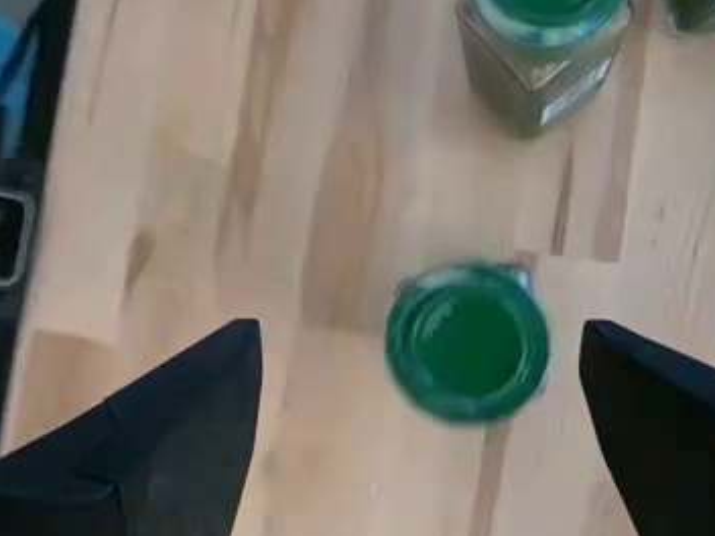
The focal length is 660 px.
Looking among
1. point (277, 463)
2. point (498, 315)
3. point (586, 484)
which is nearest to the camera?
point (498, 315)

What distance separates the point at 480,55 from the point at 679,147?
0.355 feet

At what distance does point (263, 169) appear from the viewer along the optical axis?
0.31 metres

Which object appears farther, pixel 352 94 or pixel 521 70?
pixel 352 94

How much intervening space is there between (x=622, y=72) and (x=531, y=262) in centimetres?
9.0

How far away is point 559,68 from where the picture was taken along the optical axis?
0.19 metres

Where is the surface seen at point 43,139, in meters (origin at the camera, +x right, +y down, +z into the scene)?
(-0.160, -0.066, 0.330)

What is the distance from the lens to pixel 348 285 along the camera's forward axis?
0.30m

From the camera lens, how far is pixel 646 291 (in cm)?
27.0

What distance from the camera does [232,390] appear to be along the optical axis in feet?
0.29

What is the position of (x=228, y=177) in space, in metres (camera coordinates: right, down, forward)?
(-0.061, -0.043, 0.310)

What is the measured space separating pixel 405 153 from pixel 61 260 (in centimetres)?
17.9

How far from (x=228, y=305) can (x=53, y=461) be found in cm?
24.8

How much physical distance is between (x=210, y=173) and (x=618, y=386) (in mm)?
252

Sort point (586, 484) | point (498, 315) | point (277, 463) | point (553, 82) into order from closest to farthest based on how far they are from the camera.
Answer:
point (498, 315) → point (553, 82) → point (586, 484) → point (277, 463)

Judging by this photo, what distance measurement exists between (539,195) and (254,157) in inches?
5.16

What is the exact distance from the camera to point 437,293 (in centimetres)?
18.0

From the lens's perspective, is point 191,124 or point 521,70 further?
point 191,124

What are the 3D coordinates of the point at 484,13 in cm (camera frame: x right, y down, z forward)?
(3.6, -7.1, 18.0)

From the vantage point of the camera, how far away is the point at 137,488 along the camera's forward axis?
0.204ft

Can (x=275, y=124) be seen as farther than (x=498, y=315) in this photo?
Yes

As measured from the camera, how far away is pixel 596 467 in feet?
0.90

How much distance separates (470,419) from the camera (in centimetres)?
17.9
